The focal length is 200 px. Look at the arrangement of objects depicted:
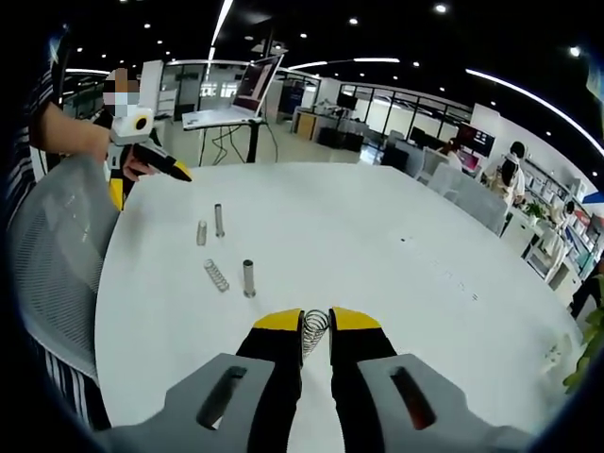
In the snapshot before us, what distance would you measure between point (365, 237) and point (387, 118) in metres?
5.780

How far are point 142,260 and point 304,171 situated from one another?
556mm

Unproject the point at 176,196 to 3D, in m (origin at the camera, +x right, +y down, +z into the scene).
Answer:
(-0.308, -0.062, 0.386)

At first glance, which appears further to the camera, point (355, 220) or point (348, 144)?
point (348, 144)

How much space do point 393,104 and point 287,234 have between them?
6.030 metres

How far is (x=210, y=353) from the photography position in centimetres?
15.8

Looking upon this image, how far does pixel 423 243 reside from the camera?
1.396 ft

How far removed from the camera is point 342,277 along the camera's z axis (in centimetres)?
29.3

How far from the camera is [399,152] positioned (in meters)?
4.256

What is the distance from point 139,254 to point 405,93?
6.288m

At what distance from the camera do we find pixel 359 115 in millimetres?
5205

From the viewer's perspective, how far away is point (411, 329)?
0.735 ft

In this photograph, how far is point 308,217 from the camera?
418 millimetres

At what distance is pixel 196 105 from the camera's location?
3908mm

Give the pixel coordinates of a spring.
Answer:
(315, 333)

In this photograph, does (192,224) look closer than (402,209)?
Yes

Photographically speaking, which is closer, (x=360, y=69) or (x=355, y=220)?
(x=355, y=220)

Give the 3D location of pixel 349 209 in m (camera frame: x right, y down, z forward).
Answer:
(0.101, -0.037, 0.489)
